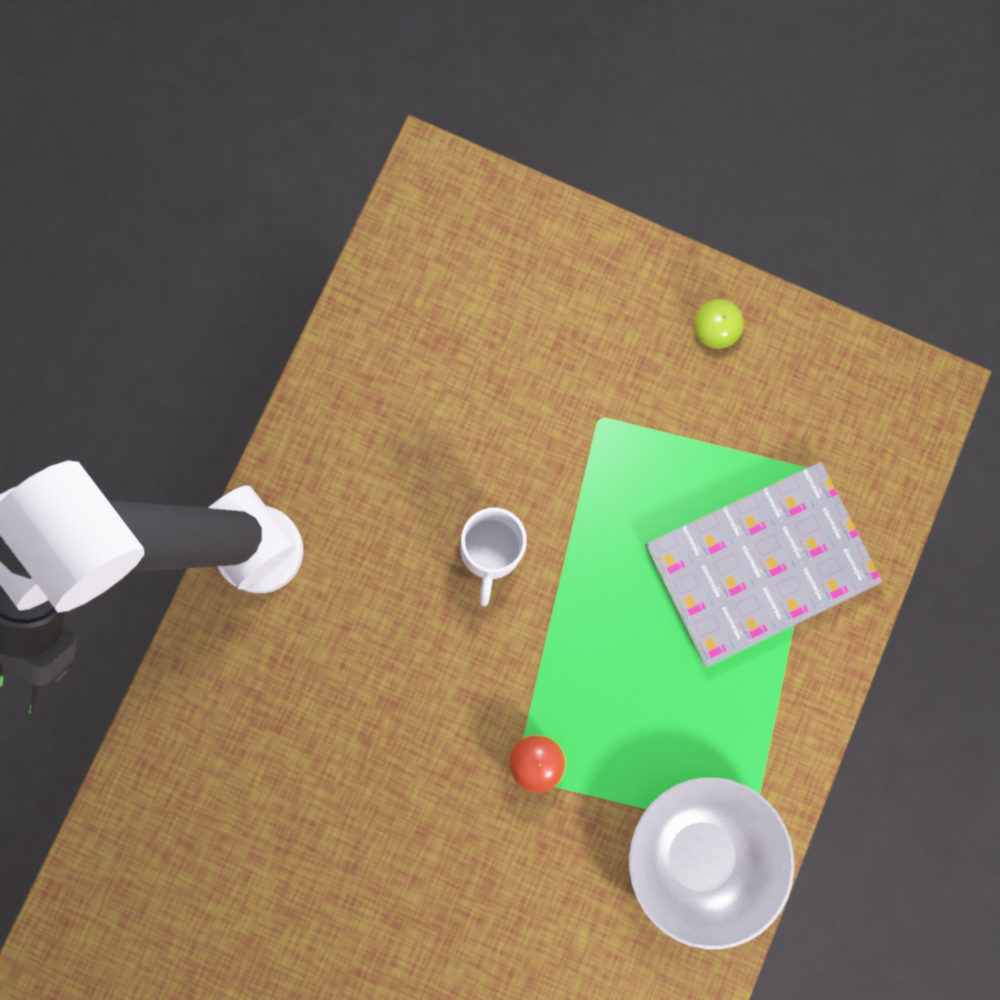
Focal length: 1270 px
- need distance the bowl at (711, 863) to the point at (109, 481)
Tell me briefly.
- Close to 1.46 m.
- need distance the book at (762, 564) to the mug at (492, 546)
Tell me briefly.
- Close to 0.33 m.
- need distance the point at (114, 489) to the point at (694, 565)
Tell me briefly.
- Close to 1.35 m.
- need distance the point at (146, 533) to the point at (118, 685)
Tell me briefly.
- Close to 1.46 m.
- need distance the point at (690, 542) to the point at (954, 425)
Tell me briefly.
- Close to 0.38 m.
